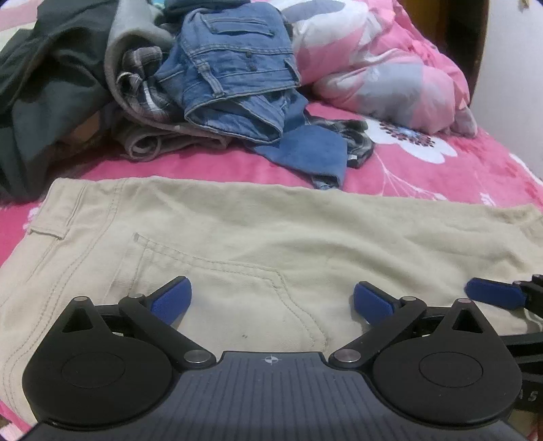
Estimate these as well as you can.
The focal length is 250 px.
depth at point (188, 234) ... 0.172 meters.
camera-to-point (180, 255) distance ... 0.158 meters.
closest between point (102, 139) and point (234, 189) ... Point (234, 189).
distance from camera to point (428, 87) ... 0.412 meters.
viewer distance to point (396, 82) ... 0.429 meters.
